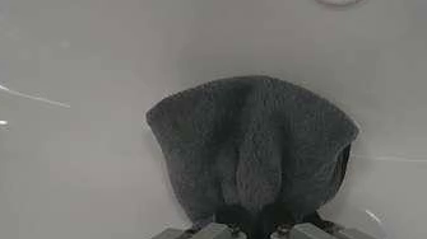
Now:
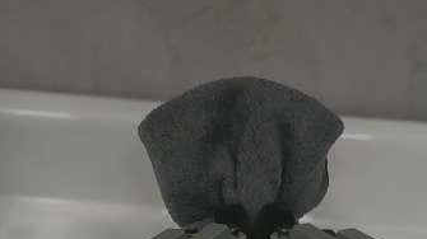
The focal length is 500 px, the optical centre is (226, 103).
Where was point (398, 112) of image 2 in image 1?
out of view
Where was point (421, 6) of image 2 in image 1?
out of view
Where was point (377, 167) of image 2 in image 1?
out of view
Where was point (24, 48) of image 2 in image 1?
out of view
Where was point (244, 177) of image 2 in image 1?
moved
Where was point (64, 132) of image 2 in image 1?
out of view
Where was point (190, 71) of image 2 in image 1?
out of view
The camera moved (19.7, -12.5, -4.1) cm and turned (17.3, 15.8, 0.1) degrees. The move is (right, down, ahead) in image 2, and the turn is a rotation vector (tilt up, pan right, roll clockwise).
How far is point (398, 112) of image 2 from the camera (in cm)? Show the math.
Same point in image 1: out of view, so can't triangulate
Estimated depth ≈ 34.1 cm
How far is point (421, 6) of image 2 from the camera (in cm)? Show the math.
Same point in image 1: out of view, so can't triangulate
Estimated depth ≈ 29.9 cm
